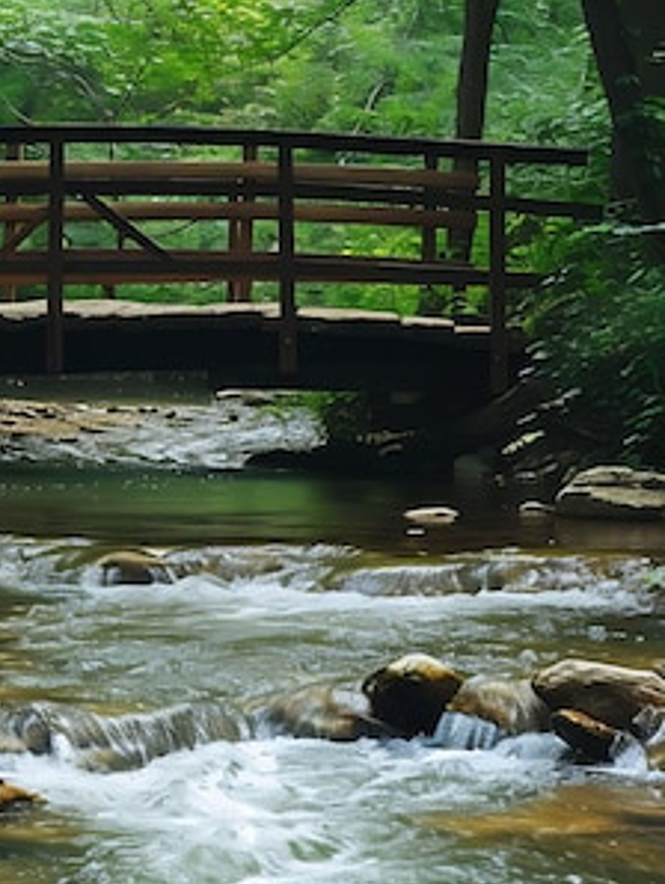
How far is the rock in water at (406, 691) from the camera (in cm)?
591.4
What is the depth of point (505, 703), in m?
5.852
